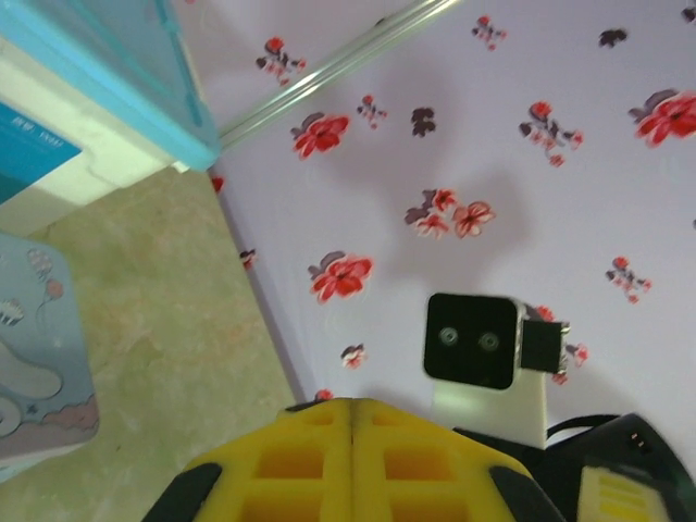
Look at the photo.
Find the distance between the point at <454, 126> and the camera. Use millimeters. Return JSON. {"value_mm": 749}
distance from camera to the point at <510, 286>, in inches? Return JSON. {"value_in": 26.7}
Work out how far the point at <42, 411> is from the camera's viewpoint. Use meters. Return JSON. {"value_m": 0.220}
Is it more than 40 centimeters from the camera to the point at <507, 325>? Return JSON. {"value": false}
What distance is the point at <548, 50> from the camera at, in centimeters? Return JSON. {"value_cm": 72.6}
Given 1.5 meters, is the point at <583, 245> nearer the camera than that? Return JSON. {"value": true}
